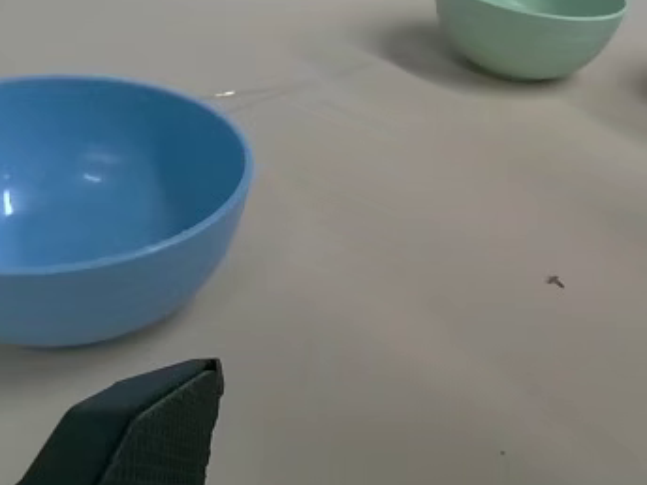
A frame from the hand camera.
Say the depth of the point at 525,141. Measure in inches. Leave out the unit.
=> 16.3
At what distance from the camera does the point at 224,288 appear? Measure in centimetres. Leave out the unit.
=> 28.8
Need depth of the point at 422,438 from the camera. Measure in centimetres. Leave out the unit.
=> 23.5
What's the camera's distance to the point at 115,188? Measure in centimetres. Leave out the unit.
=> 31.8
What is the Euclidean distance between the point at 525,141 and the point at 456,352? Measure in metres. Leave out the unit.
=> 0.186
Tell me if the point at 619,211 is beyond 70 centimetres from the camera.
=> No.
